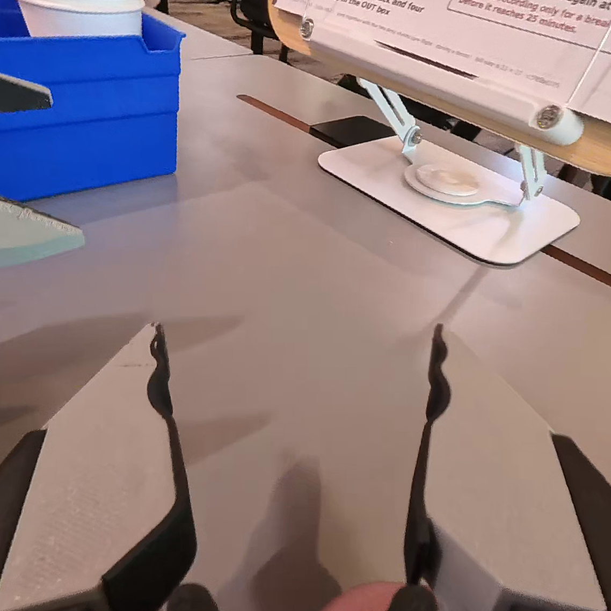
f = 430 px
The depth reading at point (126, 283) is 27.7 centimeters.
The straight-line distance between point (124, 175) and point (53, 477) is 34.4 centimeters.
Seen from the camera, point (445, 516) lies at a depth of 6.7 centimeters.
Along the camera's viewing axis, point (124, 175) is 37.2 centimeters out.
